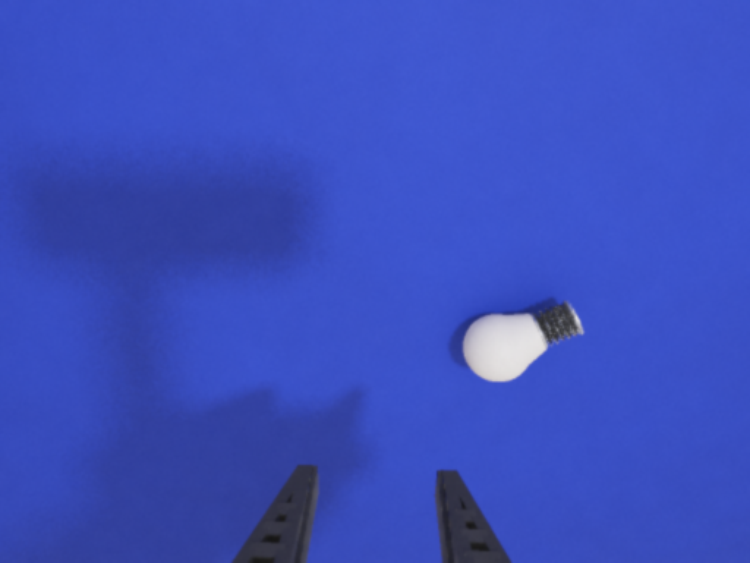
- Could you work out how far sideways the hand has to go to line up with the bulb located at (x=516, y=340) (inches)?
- right by 1.9 in
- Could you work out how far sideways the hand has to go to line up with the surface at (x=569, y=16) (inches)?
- right by 2.0 in
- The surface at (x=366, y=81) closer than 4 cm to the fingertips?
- nope
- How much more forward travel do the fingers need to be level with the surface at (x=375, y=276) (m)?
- ~0.070 m
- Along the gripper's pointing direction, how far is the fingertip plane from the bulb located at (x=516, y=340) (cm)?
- ~5.8 cm
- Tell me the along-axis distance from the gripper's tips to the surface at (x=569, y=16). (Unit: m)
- ~0.058 m
